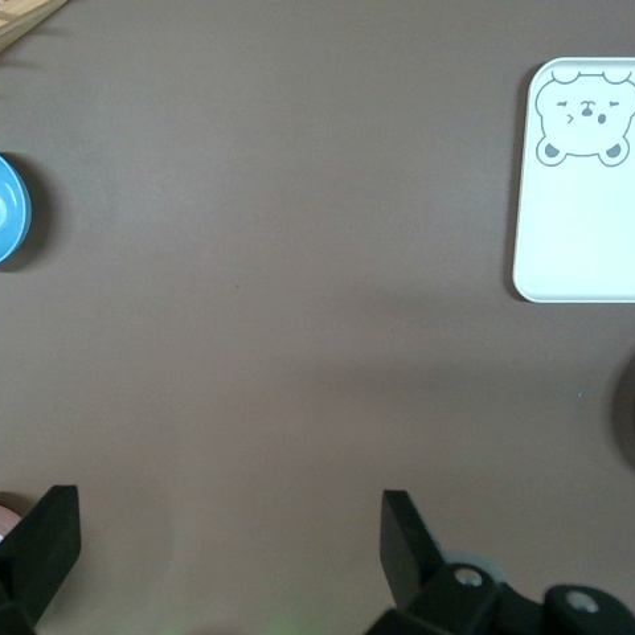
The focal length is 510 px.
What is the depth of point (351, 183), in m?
0.580
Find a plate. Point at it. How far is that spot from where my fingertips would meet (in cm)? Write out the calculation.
Where the fingertips would meet: at (231, 517), depth: about 16.4 cm
Plate: at (598, 237), depth: about 59.0 cm
Forward = object depth - fingertip depth = 59.0 - 16.4 = 42.6 cm
Right of the fingertips: about 40.0 cm
Down from the fingertips: about -16.2 cm
Total distance = sqrt(forward^2 + right^2 + down^2) = sqrt(42.6^2 + 40.0^2 + (-16.2)^2) = 60.6 cm
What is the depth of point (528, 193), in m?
0.582
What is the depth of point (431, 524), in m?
0.652
